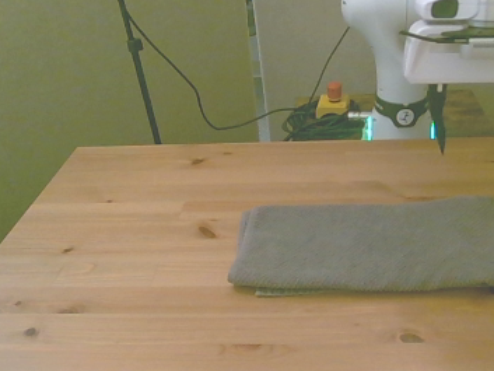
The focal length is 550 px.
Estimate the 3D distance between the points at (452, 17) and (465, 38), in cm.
3.8
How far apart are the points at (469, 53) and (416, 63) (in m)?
0.065
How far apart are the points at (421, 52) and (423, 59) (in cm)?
0.9
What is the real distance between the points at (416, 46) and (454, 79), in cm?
6.6
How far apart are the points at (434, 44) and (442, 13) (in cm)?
4.3
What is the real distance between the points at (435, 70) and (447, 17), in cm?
6.8
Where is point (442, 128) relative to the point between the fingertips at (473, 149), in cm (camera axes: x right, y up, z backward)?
-4.7, 2.6, 2.4
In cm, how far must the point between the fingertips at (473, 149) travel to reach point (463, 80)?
10.5
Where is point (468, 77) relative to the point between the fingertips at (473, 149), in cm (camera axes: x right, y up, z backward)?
-2.4, 8.5, 6.2
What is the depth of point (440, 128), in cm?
72.3
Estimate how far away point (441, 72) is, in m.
0.683
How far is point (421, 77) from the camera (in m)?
0.686
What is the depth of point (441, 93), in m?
0.702
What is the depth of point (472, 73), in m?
0.683
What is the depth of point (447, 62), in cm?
67.8
